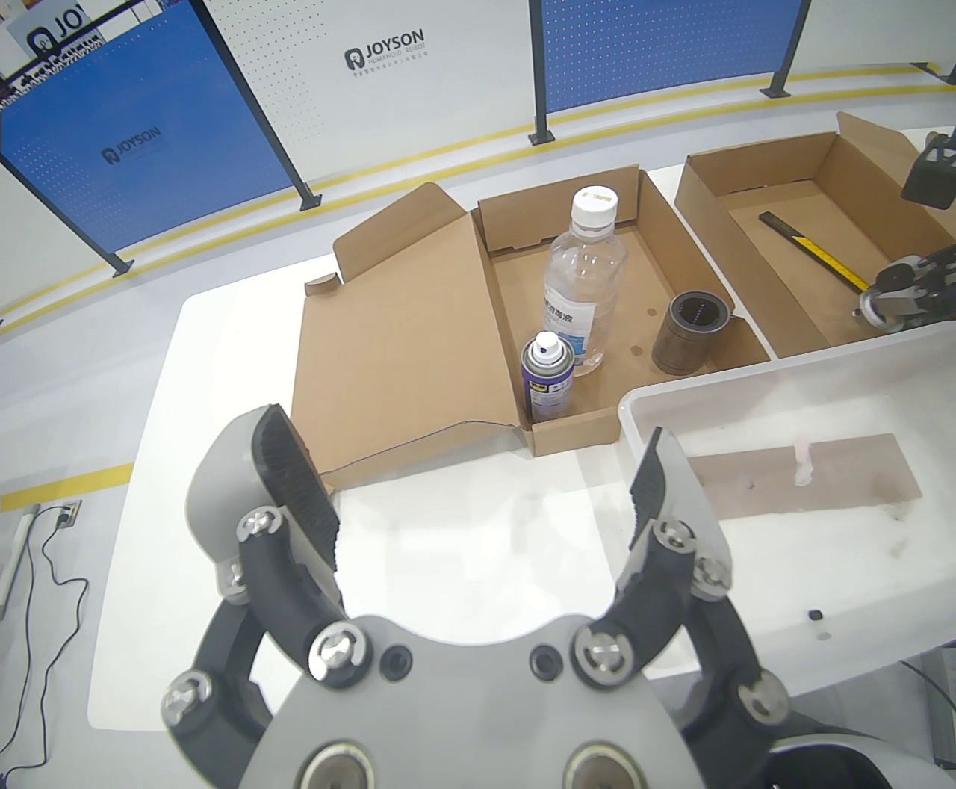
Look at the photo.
measured distance the spray can seen at (550, 376) to the black cylinder seen at (690, 332)	13.8 centimeters
the black cylinder seen at (690, 332) width	5.0 centimeters
length estimate for the black cylinder seen at (690, 332)	8.3 centimeters
